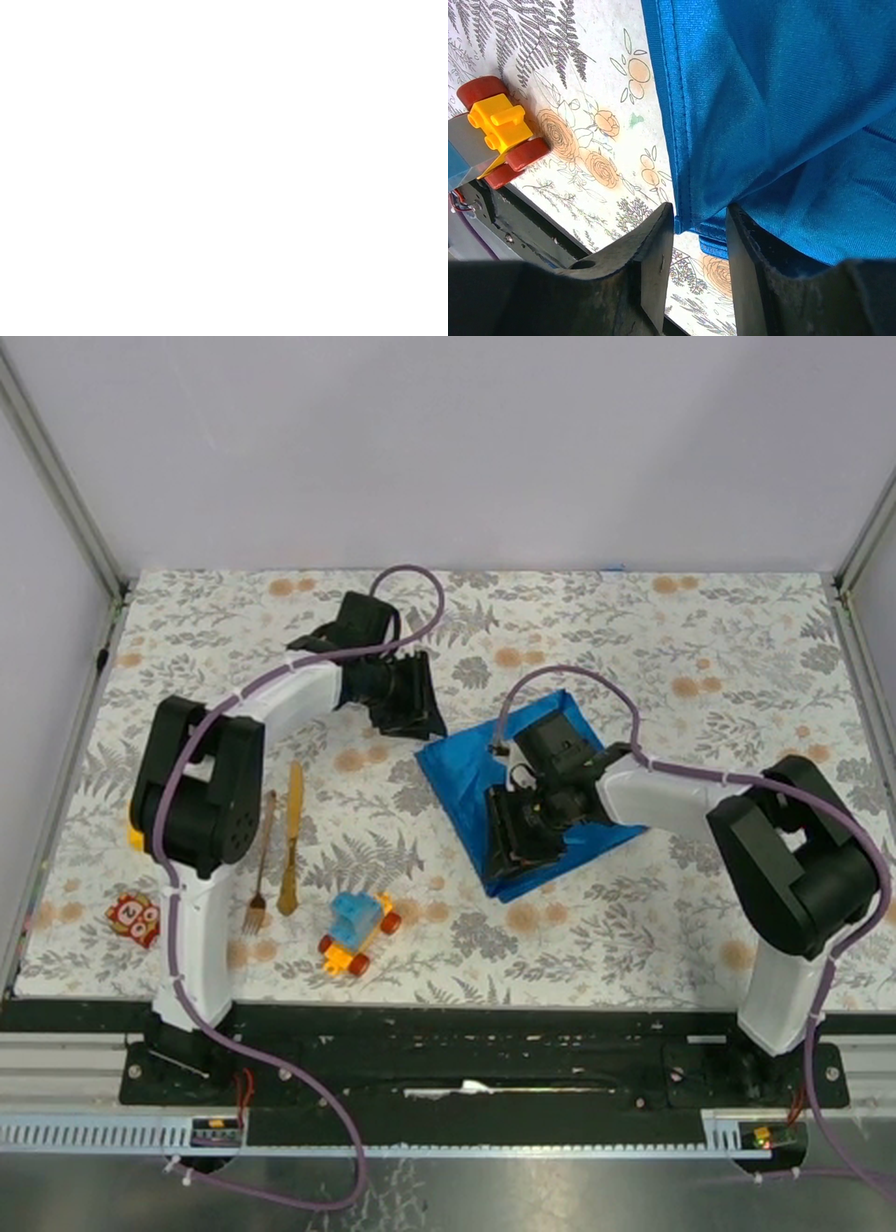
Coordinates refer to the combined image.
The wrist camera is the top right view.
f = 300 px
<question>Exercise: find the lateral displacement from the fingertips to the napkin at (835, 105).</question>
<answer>right 4.5 centimetres</answer>
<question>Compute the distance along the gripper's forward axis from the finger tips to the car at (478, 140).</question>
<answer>5.6 centimetres</answer>
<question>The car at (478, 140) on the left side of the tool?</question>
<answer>yes</answer>
